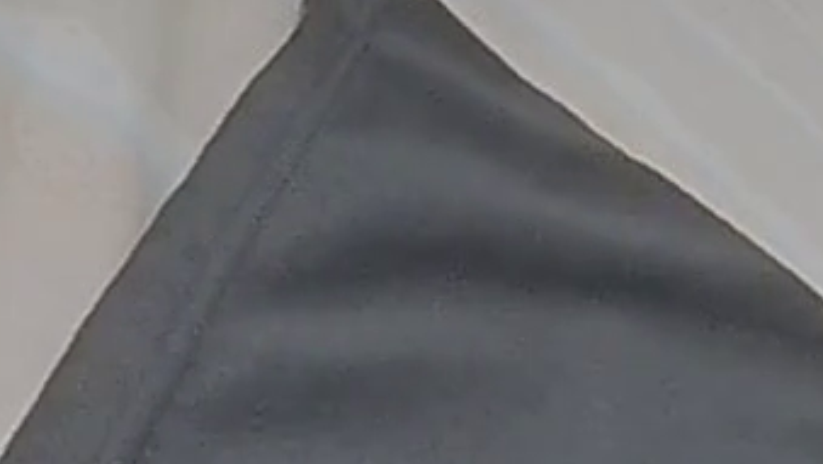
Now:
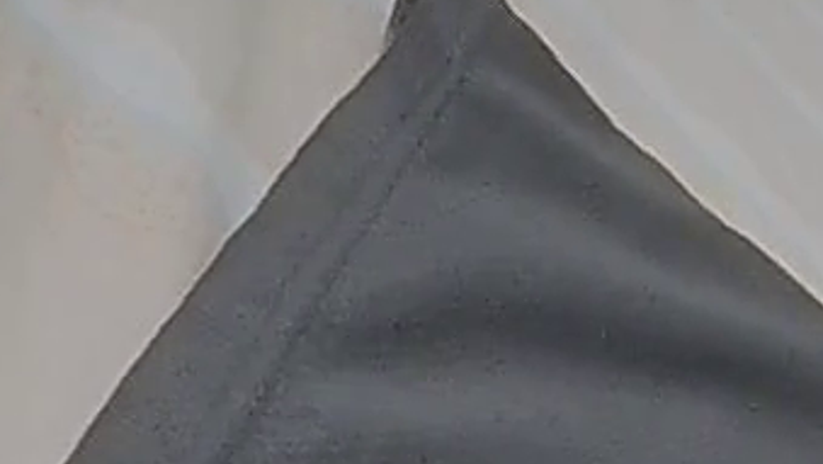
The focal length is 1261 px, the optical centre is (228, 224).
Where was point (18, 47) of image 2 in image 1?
out of view
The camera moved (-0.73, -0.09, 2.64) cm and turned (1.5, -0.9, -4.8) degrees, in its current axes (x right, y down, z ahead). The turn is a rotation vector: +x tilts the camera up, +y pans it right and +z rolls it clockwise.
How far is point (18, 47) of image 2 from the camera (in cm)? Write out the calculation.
Match in image 1: out of view, so can't triangulate
Depth by eye ≈ 18.2 cm
